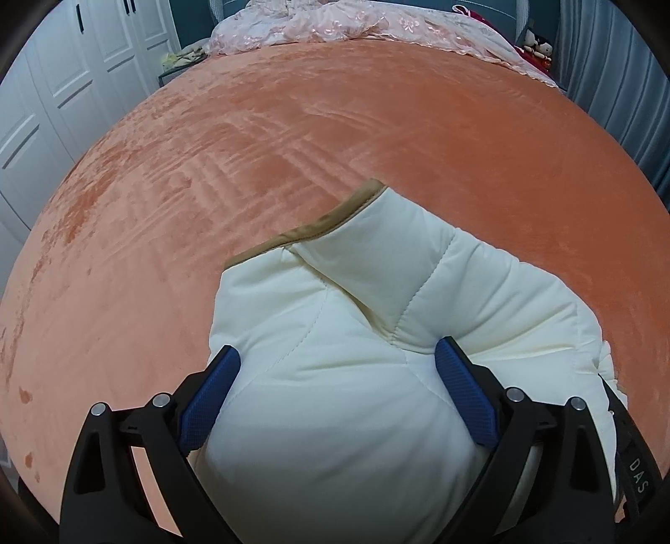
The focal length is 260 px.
**Question:** Estimate how far from the lens point (275, 245) is.
(A) 0.30 meters
(B) 0.10 meters
(C) 0.21 meters
(D) 0.14 meters
**Answer:** (D) 0.14 meters

**Question:** Estimate how far from the lens point (342, 366) is.
(A) 0.19 meters
(B) 0.11 meters
**Answer:** (B) 0.11 meters

**Question:** Estimate how far from the lens point (192, 415) is.
(A) 0.13 meters
(B) 0.03 meters
(C) 0.27 meters
(D) 0.07 meters
**Answer:** (D) 0.07 meters

